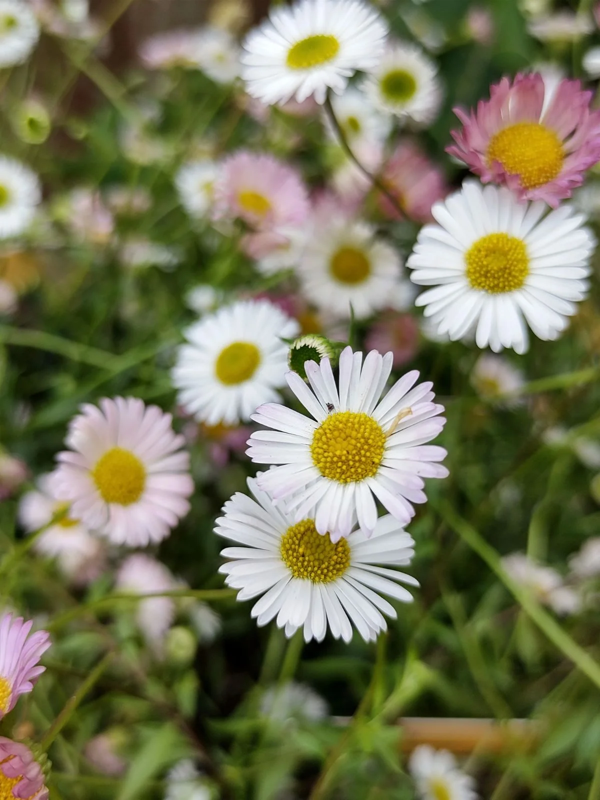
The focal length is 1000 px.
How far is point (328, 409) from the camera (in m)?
0.110
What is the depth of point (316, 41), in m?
0.135
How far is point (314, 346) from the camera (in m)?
0.114
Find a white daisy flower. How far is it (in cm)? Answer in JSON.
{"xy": [312, 569], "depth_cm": 10.7}
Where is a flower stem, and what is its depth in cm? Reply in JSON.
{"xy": [74, 702], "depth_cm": 11.1}
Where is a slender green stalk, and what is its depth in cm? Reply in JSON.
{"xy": [137, 598], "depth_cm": 12.3}
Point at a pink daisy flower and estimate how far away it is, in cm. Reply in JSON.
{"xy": [124, 471], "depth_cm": 13.9}
